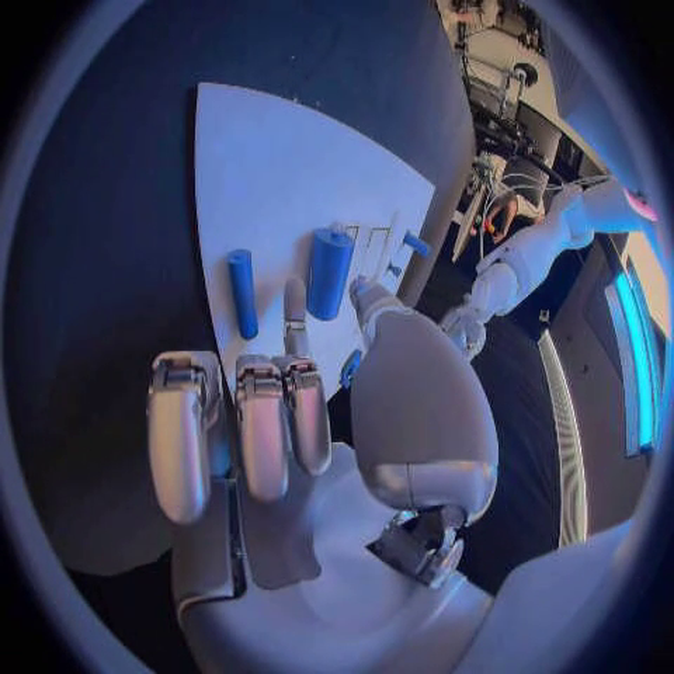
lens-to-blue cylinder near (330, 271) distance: 14.5 cm
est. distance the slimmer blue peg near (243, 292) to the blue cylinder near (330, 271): 6.8 cm
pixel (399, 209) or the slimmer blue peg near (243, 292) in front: the slimmer blue peg near (243, 292)
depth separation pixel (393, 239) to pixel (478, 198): 81.5 cm
